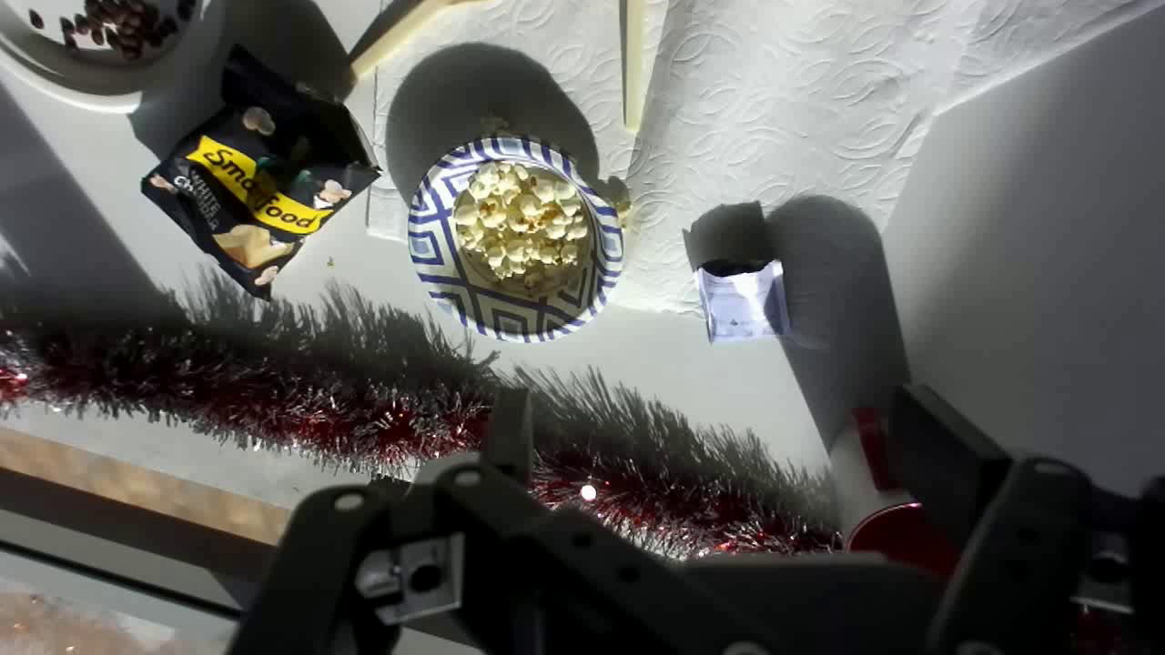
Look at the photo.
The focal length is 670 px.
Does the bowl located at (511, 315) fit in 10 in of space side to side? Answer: Yes.
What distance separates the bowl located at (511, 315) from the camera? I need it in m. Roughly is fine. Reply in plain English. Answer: From the lens, the bowl located at (511, 315) is about 0.50 m away.
